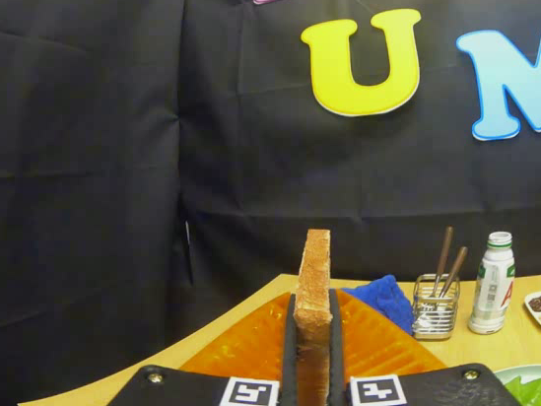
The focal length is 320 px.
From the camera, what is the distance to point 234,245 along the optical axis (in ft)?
3.14

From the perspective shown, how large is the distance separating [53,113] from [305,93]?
0.66 m

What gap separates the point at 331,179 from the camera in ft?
2.56

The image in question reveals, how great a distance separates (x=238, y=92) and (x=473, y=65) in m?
0.63

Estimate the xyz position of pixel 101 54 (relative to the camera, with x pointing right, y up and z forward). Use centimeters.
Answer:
(-49.3, 44.4, 71.7)

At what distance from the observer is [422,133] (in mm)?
657

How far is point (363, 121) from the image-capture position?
2.364ft

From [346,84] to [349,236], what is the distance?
433 mm

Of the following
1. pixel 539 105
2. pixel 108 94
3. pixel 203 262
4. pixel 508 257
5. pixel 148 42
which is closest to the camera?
pixel 508 257

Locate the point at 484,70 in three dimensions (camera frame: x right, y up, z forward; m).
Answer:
(0.477, 0.335, 0.550)

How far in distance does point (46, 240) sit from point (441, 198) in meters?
0.95

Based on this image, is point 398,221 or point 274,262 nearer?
point 398,221

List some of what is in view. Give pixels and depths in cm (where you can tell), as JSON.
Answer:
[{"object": "wire holder", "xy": [436, 306]}, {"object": "white bottle", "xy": [493, 284], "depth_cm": 39.0}, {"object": "upright bread slice", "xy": [317, 267]}]

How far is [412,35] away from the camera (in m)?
0.62

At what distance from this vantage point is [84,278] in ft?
2.42

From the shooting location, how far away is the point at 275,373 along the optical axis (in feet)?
0.28

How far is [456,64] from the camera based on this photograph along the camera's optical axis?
583 millimetres

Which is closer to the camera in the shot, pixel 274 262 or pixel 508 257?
pixel 508 257
